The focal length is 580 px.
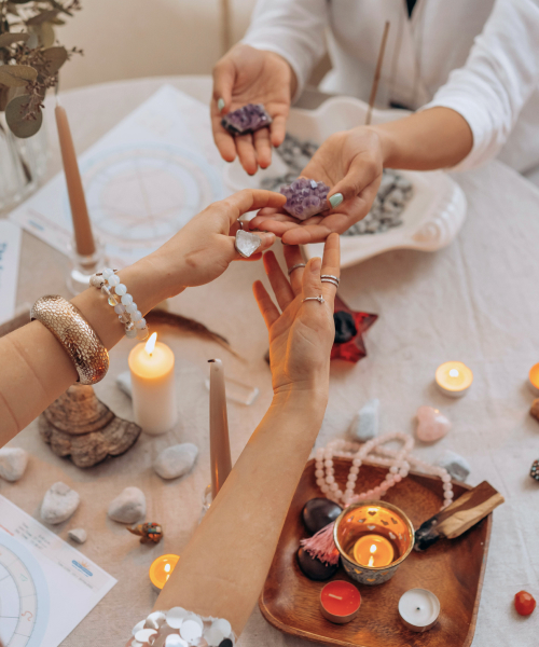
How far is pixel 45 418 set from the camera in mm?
859

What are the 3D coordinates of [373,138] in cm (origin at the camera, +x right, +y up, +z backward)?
(18, 32, -100)

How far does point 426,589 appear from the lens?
2.28ft

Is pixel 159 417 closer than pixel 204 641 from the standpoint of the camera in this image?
No

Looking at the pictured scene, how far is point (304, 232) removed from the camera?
0.89m

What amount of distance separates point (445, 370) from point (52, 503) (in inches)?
25.0

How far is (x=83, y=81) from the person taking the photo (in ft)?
8.37

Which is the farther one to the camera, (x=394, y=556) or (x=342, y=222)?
(x=342, y=222)

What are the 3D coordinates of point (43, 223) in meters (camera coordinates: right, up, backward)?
(-0.46, 0.20, -1.19)

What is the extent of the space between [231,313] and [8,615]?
1.91ft

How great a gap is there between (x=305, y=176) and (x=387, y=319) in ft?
0.99

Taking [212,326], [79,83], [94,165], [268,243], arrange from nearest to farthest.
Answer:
[268,243] < [212,326] < [94,165] < [79,83]

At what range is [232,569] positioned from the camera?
0.56 m

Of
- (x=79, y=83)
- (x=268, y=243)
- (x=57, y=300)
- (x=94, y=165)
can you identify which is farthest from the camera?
(x=79, y=83)

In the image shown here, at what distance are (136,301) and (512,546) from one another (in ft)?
1.95

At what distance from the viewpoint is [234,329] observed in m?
1.04

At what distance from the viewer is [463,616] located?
0.67m

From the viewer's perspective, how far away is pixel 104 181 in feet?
4.19

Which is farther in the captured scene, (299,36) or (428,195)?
(299,36)

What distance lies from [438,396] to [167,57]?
7.19 ft

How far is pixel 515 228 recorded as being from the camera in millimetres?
1214

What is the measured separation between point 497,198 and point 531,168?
0.37m

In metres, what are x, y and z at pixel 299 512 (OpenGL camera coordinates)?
(0.04, -0.25, -0.76)
